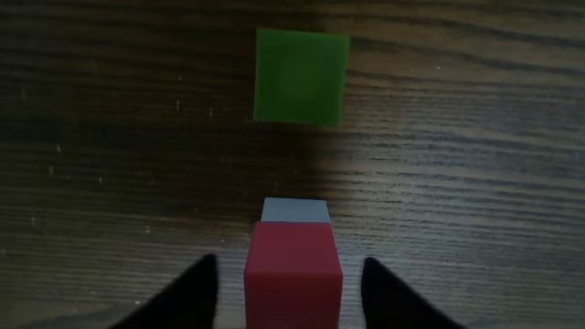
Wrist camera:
For this frame, decide whether the end effector is aligned with the pale blue cube at pixel (295, 211) to within 20 millimeters.
1. Yes 2. No
1.
How far to go forward till I'm level with the pale blue cube at pixel (295, 211) in millimeters?
24 millimeters
I need to know whether the red plastic cube at pixel (292, 279) is less than 10 millimeters from the hand's fingertips.
1. Yes 2. No
2.
